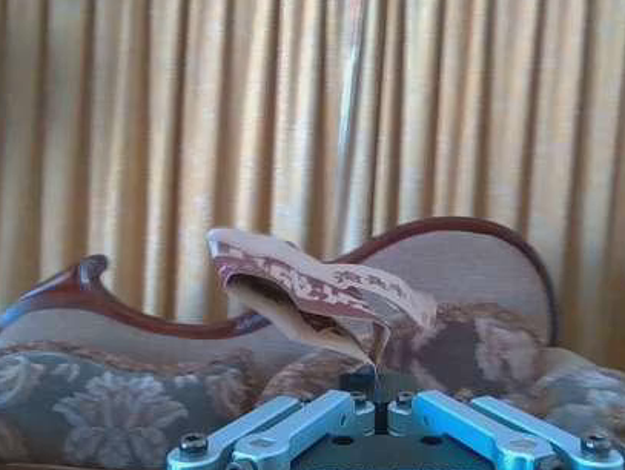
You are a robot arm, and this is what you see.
The gold curtain at (320, 57) is at a depth of 225 cm.
The spot at (450, 74) lies at roughly 227 cm from the camera.
The image puts the spot at (547, 194) at a depth of 226 cm.
